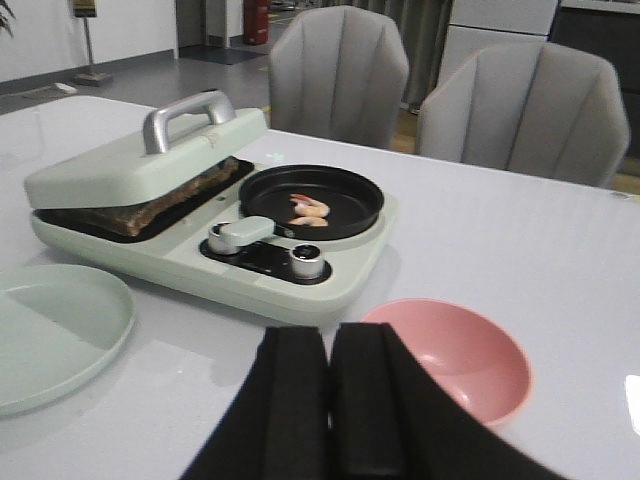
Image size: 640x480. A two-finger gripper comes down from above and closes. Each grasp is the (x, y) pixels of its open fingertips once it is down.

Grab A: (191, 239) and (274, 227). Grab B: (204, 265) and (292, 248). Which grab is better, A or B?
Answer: B

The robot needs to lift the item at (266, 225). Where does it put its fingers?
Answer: [[213, 269], [275, 234]]

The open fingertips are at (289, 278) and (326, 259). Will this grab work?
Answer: Yes

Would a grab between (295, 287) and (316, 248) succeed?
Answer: Yes

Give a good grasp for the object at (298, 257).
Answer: [[277, 264], [335, 268]]

